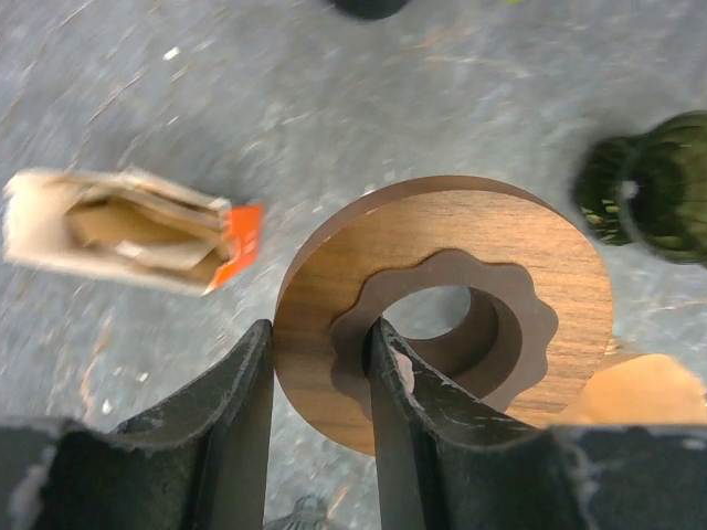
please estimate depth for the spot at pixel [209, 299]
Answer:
42.5 centimeters, roughly.
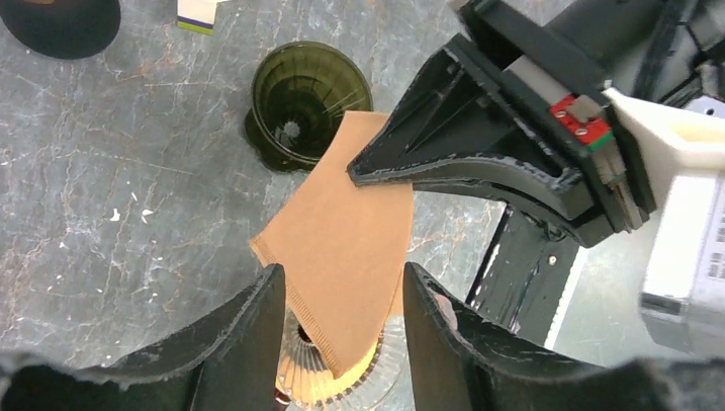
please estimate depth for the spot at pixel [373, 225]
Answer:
21.6 centimeters, roughly.
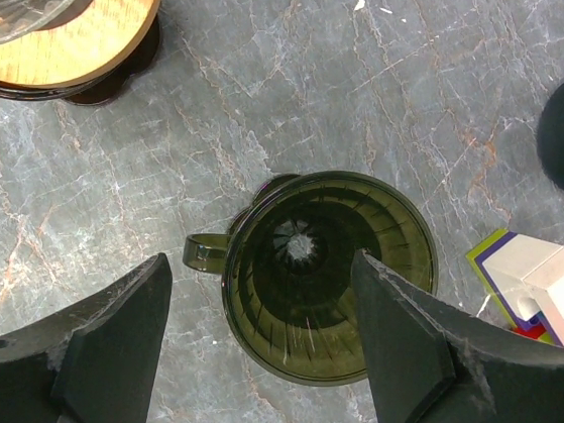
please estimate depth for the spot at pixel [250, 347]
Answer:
20.5 centimeters, roughly.
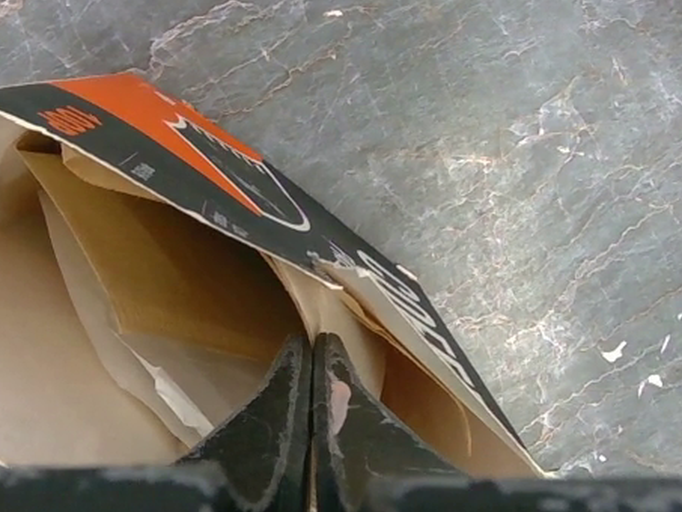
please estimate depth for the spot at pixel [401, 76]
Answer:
23.2 centimeters, roughly.
